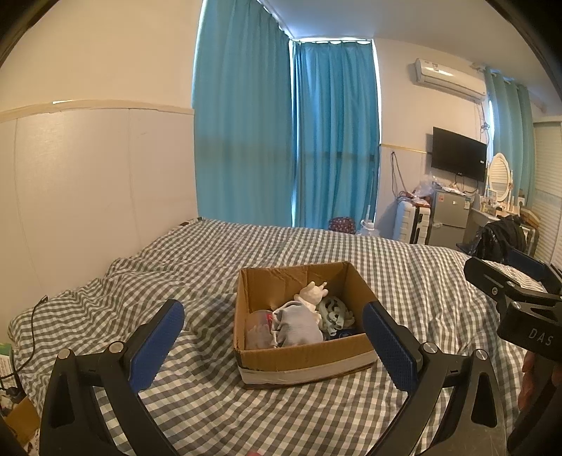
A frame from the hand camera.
How far does pixel column 313, row 206 lie from the point of view of this shot? A rough figure will do. Write numbers in words.
Two hundred forty-two centimetres
i need the depth for pixel column 355, row 306
A rough figure will do. Write numbers in words.
Thirty-seven centimetres
How far into the scene is pixel column 270, row 211, counting from the camera? A rough figure will do. Write numbers in words.
One hundred eighty-three centimetres
Tell me how far it is between pixel column 349, row 184 and pixel column 376, row 187. A rough figure will do. Write numbers in words.
Thirty-one centimetres
